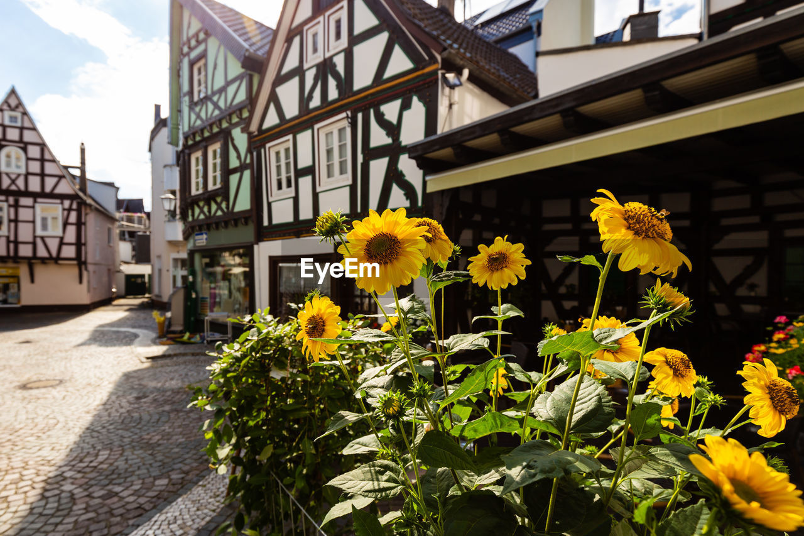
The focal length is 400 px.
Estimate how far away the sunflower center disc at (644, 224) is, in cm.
73.9
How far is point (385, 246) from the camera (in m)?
0.85
